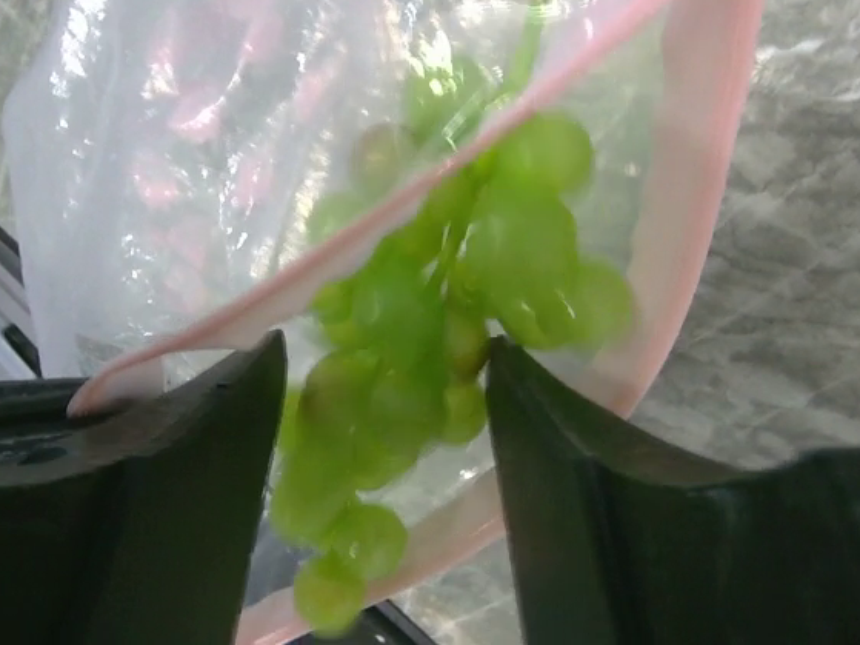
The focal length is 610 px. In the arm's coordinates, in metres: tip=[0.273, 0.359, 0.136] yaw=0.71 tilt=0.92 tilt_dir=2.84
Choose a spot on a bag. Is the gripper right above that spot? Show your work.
Bag: pixel (230, 48)
Where the gripper would land: (382, 347)
Gap right in the picture ≈ -0.191 m
Gap up in the picture ≈ 0.115 m
Picture right, in the arm's axes = (cos(yaw), sin(yaw)) = (cos(0.71), sin(0.71)) = (0.758, 0.652)
Picture up, in the arm's axes = (-sin(yaw), cos(yaw)) = (-0.652, 0.758)
Move = gap right × picture right + gap up × picture up = -0.191 × (0.758, 0.652) + 0.115 × (-0.652, 0.758) = (-0.220, -0.037) m
New position = tip + move = (0.273, 0.359) + (-0.220, -0.037) = (0.053, 0.322) m
Length of the move = √((-0.220)² + (-0.037)²) = 0.223 m
Lined up (within 0.02 m)? 0.223 ≥ 0.02, so no
